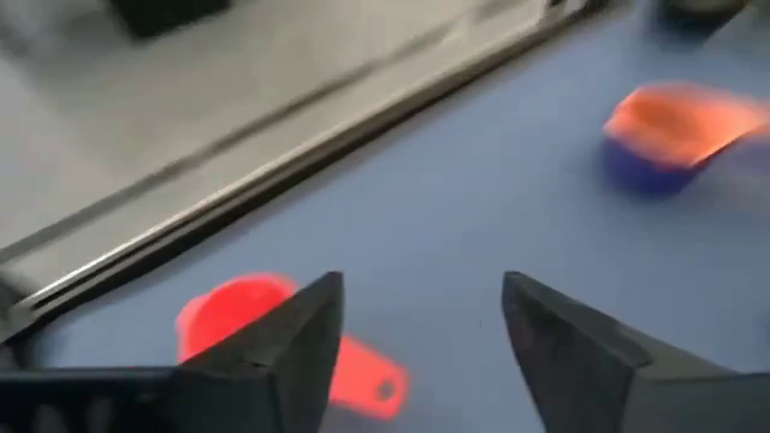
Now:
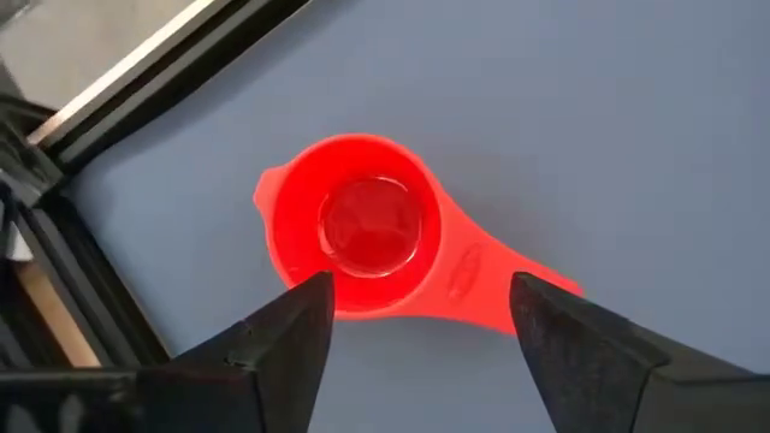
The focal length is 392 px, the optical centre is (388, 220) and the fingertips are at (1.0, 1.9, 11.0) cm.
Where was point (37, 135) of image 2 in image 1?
[22, 298]
